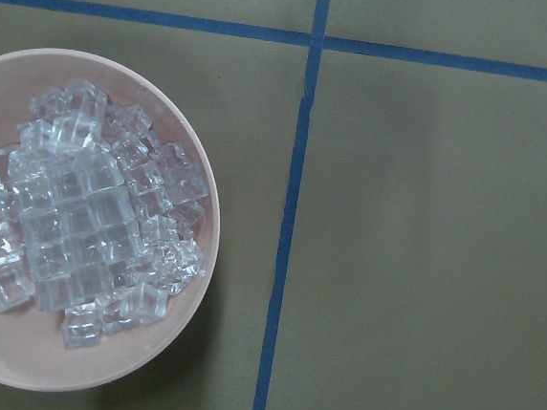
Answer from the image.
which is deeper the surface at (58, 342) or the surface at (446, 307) the surface at (446, 307)
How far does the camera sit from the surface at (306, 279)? approx. 35.3 cm
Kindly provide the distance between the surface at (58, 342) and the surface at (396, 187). approx. 27.3 cm
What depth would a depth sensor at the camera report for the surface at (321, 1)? approx. 34.8 cm
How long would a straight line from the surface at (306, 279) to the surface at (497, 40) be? approx. 24.0 cm
